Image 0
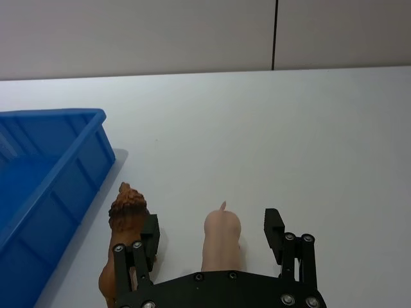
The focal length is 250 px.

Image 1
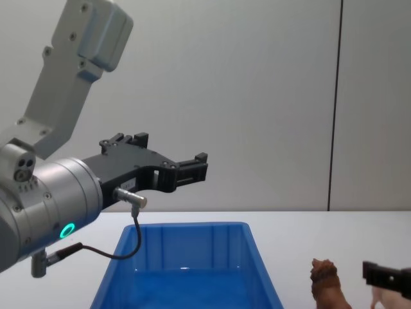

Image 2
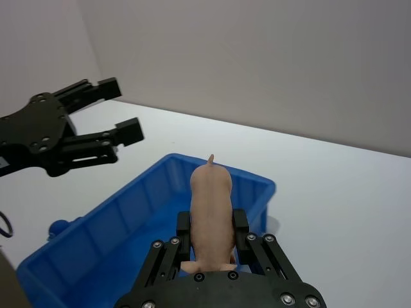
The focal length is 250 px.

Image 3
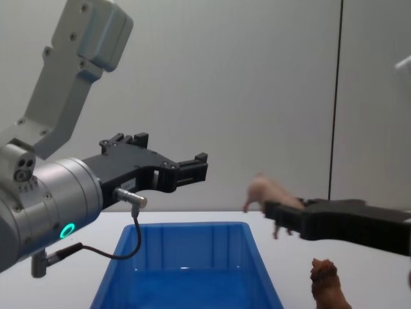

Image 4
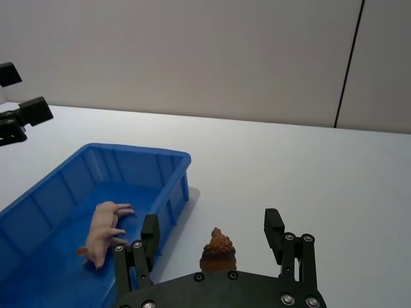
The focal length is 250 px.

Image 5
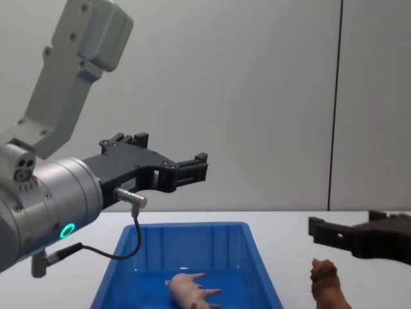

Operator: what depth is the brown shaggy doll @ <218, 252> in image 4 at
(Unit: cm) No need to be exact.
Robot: Around 22 cm.
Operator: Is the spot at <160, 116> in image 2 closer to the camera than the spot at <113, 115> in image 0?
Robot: No.
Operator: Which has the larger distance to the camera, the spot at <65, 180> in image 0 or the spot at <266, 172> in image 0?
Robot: The spot at <266, 172> in image 0.
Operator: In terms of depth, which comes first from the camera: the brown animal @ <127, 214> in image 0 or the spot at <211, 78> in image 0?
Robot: The brown animal @ <127, 214> in image 0.
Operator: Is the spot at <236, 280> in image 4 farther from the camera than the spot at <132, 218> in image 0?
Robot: No.
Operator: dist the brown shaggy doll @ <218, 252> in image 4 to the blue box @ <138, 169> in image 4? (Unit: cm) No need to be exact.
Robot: Around 21 cm.
